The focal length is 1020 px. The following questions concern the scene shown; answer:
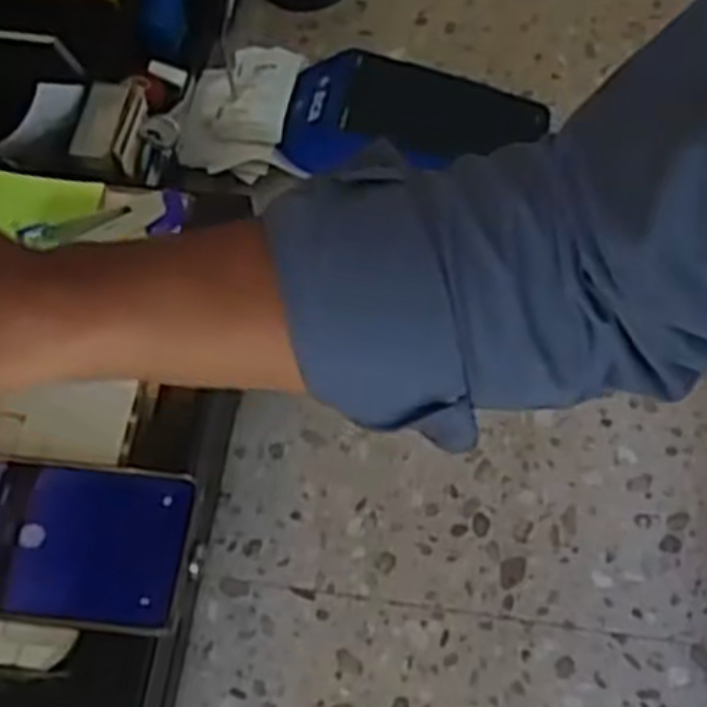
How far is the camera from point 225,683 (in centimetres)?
59.4

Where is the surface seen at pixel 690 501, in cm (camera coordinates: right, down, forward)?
(20.8, 8.9, 63.7)

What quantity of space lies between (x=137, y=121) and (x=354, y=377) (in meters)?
0.333

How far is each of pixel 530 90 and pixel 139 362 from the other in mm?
512

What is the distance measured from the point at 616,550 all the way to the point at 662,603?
0.126ft

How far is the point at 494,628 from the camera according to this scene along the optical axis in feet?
1.983

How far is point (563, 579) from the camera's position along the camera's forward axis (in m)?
0.616

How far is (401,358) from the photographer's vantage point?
16.17 inches

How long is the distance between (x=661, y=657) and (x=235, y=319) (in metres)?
0.353

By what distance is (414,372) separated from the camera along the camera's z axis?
0.413 metres

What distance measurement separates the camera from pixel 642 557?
622 mm

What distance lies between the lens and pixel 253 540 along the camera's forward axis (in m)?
0.630

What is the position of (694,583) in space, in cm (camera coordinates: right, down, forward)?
(20.1, 13.3, 61.5)

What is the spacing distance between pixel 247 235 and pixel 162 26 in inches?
15.91

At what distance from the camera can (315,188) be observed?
1.346 ft

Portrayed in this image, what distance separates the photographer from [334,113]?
0.703 m

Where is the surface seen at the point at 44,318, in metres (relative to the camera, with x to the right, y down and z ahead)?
(-0.107, -0.013, 0.355)

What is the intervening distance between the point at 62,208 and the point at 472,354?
0.294 meters
